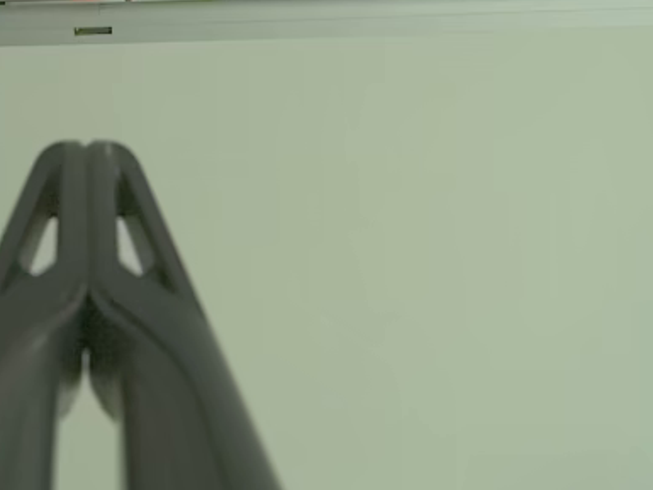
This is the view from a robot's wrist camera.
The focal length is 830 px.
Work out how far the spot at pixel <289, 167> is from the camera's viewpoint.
About 852 mm.

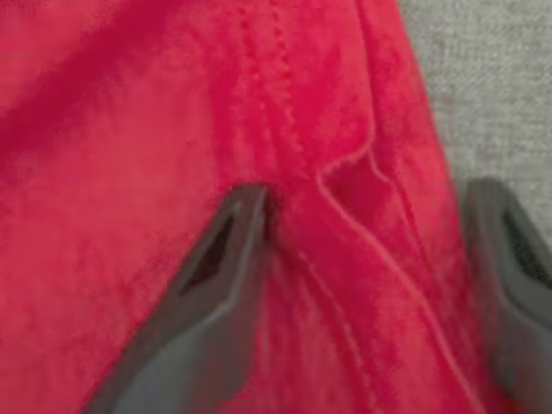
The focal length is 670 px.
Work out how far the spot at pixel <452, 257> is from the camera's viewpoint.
About 92 mm.

